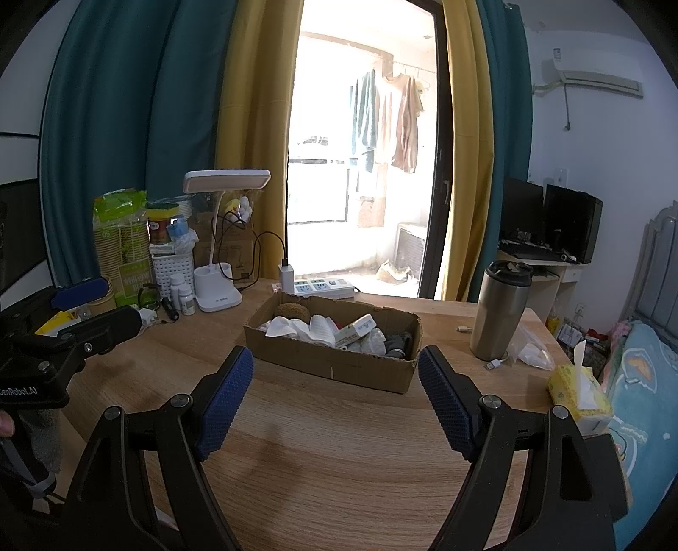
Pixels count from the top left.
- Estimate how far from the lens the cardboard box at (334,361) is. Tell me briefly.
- Maybe 0.337 metres.
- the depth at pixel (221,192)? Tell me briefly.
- About 0.417 metres from the camera.
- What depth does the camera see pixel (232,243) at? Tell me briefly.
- Its depth is about 0.608 metres.
